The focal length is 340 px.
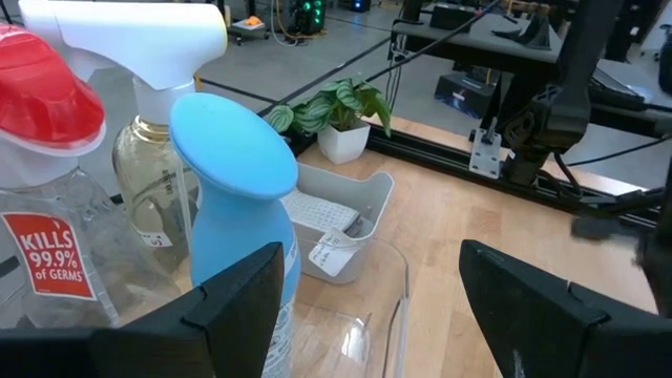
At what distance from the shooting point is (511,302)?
80 mm

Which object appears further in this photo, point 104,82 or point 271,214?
point 104,82

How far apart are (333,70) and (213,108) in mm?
3502

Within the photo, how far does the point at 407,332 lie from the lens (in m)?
0.350

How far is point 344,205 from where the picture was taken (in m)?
0.477

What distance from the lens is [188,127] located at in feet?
0.438

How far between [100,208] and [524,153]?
57.3 centimetres

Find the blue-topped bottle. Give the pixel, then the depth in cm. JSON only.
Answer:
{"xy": [236, 158], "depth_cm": 13.6}

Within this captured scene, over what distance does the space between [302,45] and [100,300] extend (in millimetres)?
4246

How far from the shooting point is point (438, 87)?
131.13 inches

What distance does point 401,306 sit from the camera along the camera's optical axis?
0.373 metres

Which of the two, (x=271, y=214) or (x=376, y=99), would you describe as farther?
(x=376, y=99)

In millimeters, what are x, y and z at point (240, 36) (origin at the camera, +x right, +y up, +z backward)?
(-1088, 1742, -3762)

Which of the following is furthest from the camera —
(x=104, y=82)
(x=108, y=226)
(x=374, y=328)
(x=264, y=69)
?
(x=264, y=69)

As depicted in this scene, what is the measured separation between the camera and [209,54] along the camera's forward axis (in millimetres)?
185

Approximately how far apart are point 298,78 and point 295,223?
3.073m

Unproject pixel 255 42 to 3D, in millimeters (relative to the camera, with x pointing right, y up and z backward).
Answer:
(-961, 1737, -3912)

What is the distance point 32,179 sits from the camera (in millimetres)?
135
